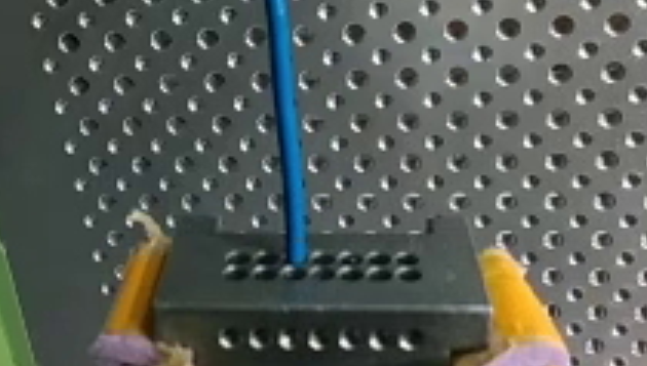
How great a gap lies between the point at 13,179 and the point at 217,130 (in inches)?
4.03

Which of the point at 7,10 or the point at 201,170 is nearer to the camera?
the point at 7,10

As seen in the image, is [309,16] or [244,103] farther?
[244,103]

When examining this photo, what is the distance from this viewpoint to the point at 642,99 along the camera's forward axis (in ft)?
1.207

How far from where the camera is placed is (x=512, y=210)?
401mm

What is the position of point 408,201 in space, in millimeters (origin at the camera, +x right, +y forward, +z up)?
(37, 409, -8)

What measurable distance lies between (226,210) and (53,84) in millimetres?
94

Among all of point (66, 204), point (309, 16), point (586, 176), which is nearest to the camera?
point (309, 16)

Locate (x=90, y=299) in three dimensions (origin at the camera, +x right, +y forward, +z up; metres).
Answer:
(-0.114, 0.458, -0.057)

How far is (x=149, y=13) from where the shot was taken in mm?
372

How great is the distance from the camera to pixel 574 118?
374 mm

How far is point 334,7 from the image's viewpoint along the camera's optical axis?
1.199ft

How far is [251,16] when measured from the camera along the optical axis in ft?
1.205

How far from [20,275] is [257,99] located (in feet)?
0.524

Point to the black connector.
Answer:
(318, 315)

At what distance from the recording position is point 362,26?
365 mm

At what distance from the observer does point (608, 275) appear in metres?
0.414

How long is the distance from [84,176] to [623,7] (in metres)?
0.240
